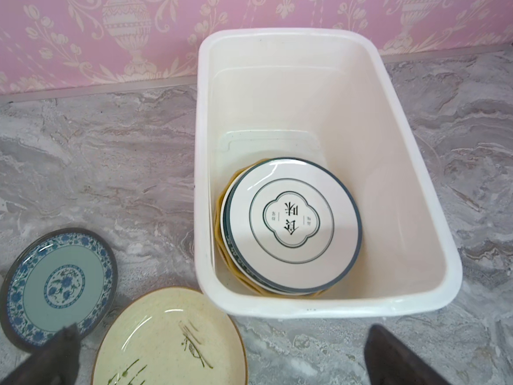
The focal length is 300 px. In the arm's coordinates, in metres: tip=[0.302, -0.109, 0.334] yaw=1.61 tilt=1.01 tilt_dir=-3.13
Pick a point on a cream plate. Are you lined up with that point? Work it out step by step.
Cream plate: at (169, 370)
Spot straight below the gripper: (210, 358)
Gap right in the picture ≈ -0.051 m
Gap up in the picture ≈ -0.011 m
Picture right, in the arm's axes = (cos(yaw), sin(yaw)) = (cos(1.61), sin(1.61)) = (-0.039, 0.999)
Picture up, in the arm's axes = (-sin(yaw), cos(yaw)) = (-0.999, -0.039)
Move = gap right × picture right + gap up × picture up = -0.051 × (-0.039, 0.999) + (-0.011) × (-0.999, -0.039) = (0.013, -0.051) m
Goal = tip + move = (0.302, -0.109) + (0.013, -0.051) = (0.315, -0.160) m
Length of the move = √(0.013² + (-0.051)²) = 0.053 m
Lined up (within 0.02 m)? 0.053 ≥ 0.02, so no
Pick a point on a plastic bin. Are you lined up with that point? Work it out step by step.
Plastic bin: at (305, 98)
Spot straight below the gripper: (210, 358)
Gap right in the picture ≈ 0.151 m
Gap up in the picture ≈ 0.340 m
Picture right, in the arm's axes = (cos(yaw), sin(yaw)) = (cos(1.61), sin(1.61)) = (-0.039, 0.999)
Picture up, in the arm's axes = (-sin(yaw), cos(yaw)) = (-0.999, -0.039)
Move = gap right × picture right + gap up × picture up = 0.151 × (-0.039, 0.999) + 0.340 × (-0.999, -0.039) = (-0.346, 0.138) m
Goal = tip + move = (0.302, -0.109) + (-0.346, 0.138) = (-0.044, 0.029) m
Length of the move = √((-0.346)² + 0.138²) = 0.373 m
Lined up (within 0.02 m)? 0.373 ≥ 0.02, so no
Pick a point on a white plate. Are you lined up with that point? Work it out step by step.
White plate: at (291, 225)
Spot straight below the gripper: (210, 358)
Gap right in the picture ≈ 0.109 m
Gap up in the picture ≈ 0.146 m
Picture right, in the arm's axes = (cos(yaw), sin(yaw)) = (cos(1.61), sin(1.61)) = (-0.039, 0.999)
Picture up, in the arm's axes = (-sin(yaw), cos(yaw)) = (-0.999, -0.039)
Move = gap right × picture right + gap up × picture up = 0.109 × (-0.039, 0.999) + 0.146 × (-0.999, -0.039) = (-0.150, 0.103) m
Goal = tip + move = (0.302, -0.109) + (-0.150, 0.103) = (0.152, -0.006) m
Length of the move = √((-0.150)² + 0.103²) = 0.182 m
Lined up (within 0.02 m)? 0.182 ≥ 0.02, so no
